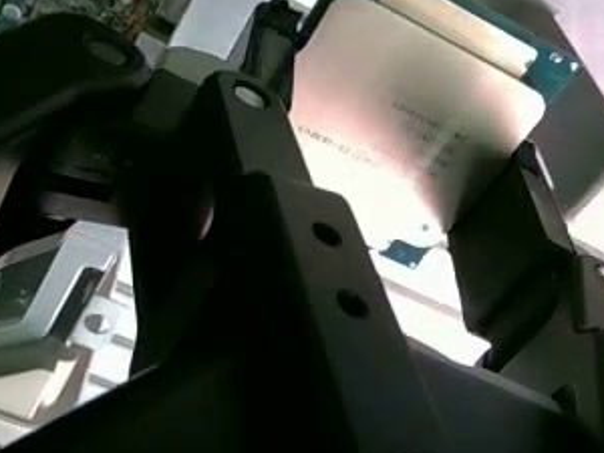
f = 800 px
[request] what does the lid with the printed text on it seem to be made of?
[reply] Silvery metal
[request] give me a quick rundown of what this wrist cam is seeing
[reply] Dark gripper linkages and fingers fill much of the view, with a flat silvery chip-like part with printed markings between the fingers. Behind them are bright, overexposed surfaces and a grey and white mechanical-looking part at the lower left. A bit of cluttered background shows at the top left.
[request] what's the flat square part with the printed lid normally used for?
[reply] It looks like a computer processor, which runs a computer's instructions and calculations.
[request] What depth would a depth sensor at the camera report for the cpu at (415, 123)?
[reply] 15.1 cm.
